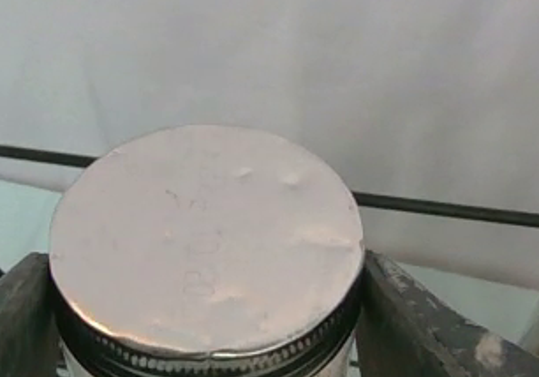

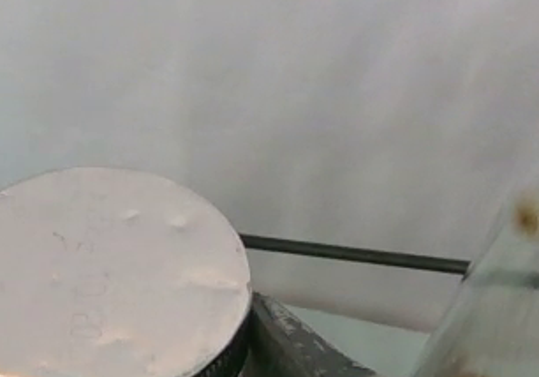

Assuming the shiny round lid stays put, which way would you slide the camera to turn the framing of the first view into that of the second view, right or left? right
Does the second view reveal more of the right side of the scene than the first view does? yes
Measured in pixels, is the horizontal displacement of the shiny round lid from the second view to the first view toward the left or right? right
